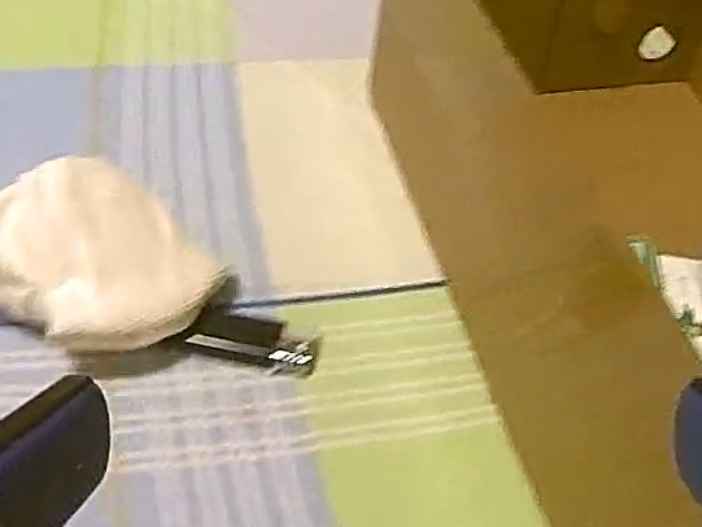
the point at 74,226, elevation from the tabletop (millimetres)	45
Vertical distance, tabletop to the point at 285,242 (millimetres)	0
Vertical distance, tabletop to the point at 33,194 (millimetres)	51
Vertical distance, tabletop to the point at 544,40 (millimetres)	42
